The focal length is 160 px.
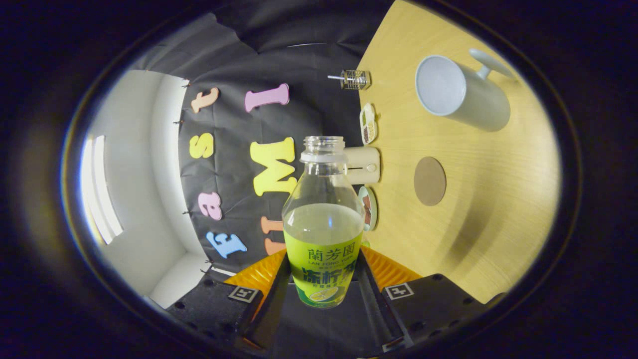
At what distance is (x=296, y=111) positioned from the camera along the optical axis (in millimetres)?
771

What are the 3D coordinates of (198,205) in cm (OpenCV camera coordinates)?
(-94.7, 19.8, 92.1)

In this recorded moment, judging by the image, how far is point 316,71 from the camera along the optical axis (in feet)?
2.295

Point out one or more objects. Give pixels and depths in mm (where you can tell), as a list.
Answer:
- table (478, 235)
- bottle (323, 219): 93 mm
- coaster (429, 181): 286 mm
- cup (461, 92)

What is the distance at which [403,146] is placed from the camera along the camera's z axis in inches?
15.69

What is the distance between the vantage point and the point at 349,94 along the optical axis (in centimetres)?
73.2

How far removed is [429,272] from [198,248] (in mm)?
1675

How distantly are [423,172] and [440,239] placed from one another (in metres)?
0.172

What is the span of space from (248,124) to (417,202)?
909mm

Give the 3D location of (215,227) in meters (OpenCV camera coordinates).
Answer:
(-0.804, 0.383, 0.950)

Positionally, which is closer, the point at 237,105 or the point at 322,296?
the point at 322,296

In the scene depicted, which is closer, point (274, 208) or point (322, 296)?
point (322, 296)

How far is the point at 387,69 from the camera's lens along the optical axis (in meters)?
0.376

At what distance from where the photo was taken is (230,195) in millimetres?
893

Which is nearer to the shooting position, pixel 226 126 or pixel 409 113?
pixel 409 113

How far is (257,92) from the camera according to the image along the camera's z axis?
739 mm

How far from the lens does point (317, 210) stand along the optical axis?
9.5 centimetres

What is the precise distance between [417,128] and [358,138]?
1.611ft
